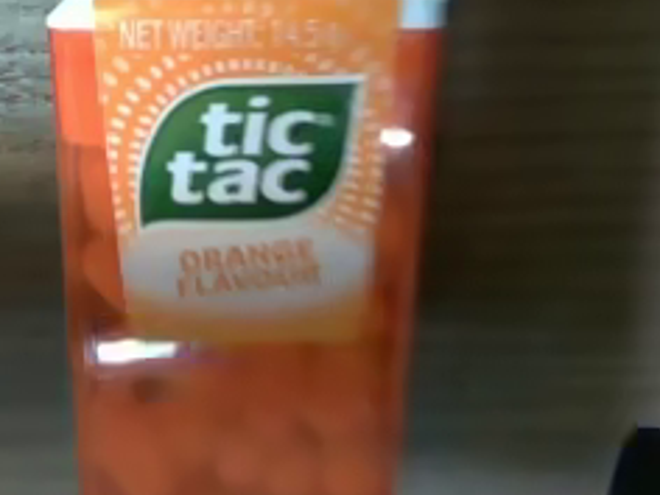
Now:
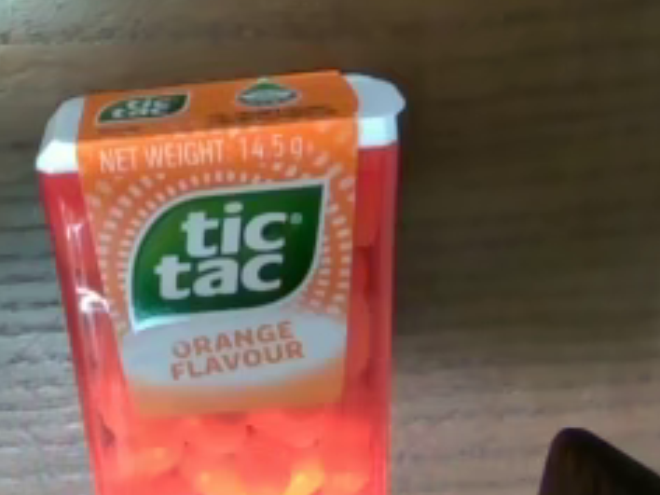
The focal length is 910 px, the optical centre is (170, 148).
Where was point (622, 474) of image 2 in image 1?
on the gripper
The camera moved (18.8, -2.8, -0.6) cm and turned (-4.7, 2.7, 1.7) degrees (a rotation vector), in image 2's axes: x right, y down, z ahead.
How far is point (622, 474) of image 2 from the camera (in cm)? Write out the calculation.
In image 1: it moves with the camera, so can't triangulate
Estimated depth ≈ 8.0 cm
